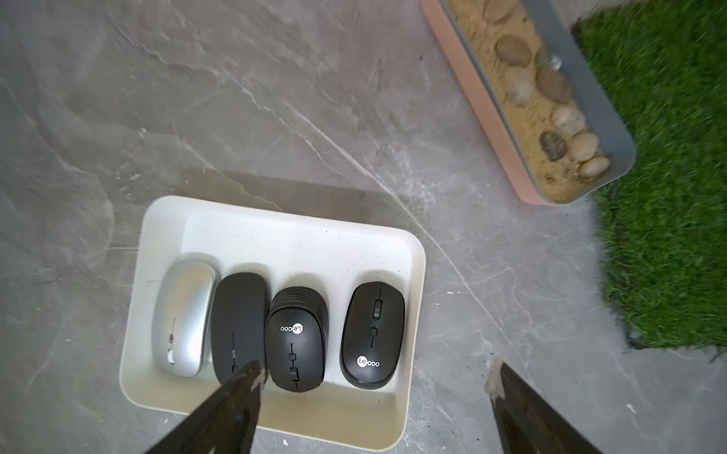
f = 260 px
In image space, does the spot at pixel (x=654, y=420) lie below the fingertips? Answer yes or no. yes
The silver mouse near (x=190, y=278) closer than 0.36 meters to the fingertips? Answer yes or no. yes
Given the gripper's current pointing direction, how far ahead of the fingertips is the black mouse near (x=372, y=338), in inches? 4.3 inches
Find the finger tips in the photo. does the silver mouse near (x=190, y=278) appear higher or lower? higher
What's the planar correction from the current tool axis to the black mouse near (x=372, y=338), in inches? 0.2 inches to the right / 4.2 inches down
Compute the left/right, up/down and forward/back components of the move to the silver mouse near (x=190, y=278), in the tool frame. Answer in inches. 7.2 inches to the left / 2.9 inches down / 5.9 inches forward
